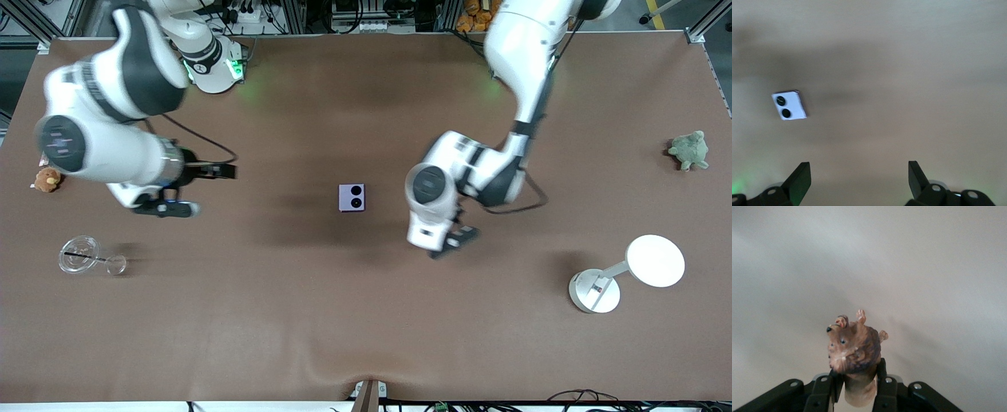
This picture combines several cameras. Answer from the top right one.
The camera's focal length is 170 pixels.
- Forward gap along the gripper's pointing direction between gripper tips and the phone at [789, 105], in centimetres? Format: JSON
- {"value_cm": 31.0}
- Before approaching the phone at [789, 105], how far must I move horizontally and vertically to be lined up, in centimetres? Format: JSON Positive means left and up.
- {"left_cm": 21.6, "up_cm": 1.8}
